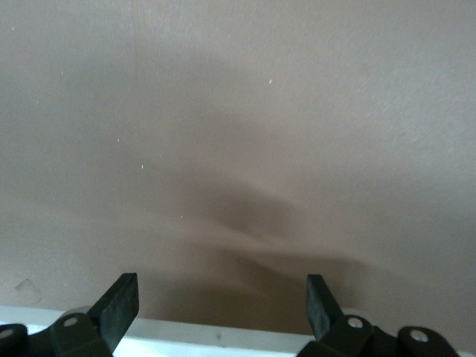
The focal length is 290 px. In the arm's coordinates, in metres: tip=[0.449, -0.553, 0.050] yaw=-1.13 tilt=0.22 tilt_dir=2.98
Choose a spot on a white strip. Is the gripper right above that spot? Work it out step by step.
White strip: pixel (223, 335)
Spot straight below the gripper: (236, 242)
Gap right in the picture ~ 0.002 m
Gap up in the picture ~ -0.019 m
Picture right, in the arm's axes = (cos(yaw), sin(yaw)) = (cos(-1.13), sin(-1.13)) = (0.427, -0.904)
Picture up, in the arm's axes = (-sin(yaw), cos(yaw)) = (0.904, 0.427)
Move = gap right * picture right + gap up * picture up = 0.002 * (0.427, -0.904) + (-0.019) * (0.904, 0.427) = (-0.016, -0.010) m
Goal = tip + move = (0.449, -0.553) + (-0.016, -0.010) = (0.433, -0.563) m
Length of the move = sqrt((-0.016)**2 + (-0.010)**2) = 0.019 m
Lined up (within 0.02 m)? 0.019 < 0.02, so yes
